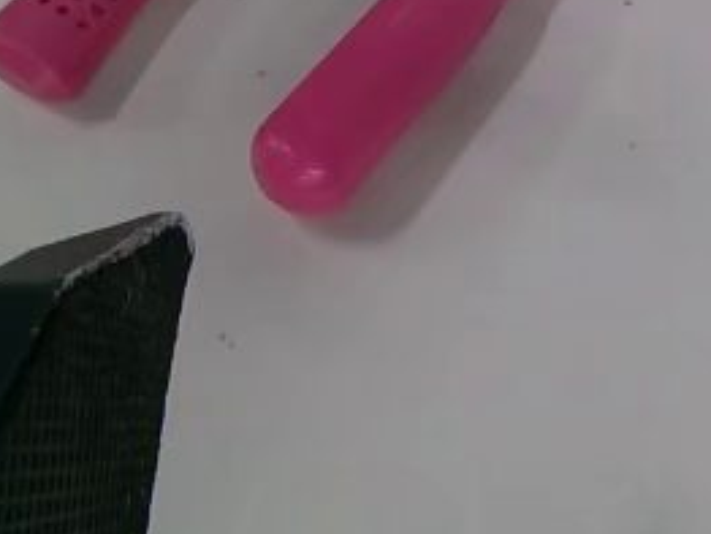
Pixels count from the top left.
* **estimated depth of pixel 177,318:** 0.101 m
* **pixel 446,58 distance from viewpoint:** 0.204 m
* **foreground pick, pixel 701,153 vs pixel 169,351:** pixel 169,351
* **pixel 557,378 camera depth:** 0.193 m
